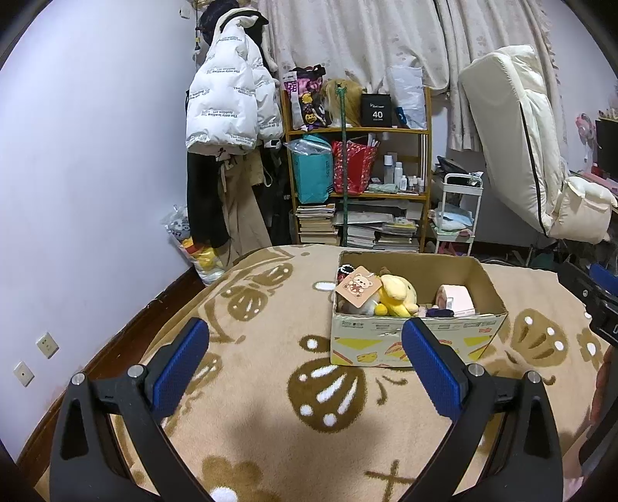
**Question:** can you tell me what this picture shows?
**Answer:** a bedroom seen from a gripper camera, with an open box of plush toys and other items on a tan patterned blanket, and a cluttered shelf, hanging coats and a white chair behind it.

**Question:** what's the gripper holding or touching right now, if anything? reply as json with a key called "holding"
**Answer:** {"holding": null}

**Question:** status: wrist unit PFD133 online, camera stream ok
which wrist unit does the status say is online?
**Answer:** the wrist unit online is PFD133.

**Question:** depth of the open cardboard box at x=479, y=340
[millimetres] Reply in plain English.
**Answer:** The camera is 251 millimeters from the open cardboard box at x=479, y=340.

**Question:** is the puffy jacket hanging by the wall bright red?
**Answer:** no, it's white

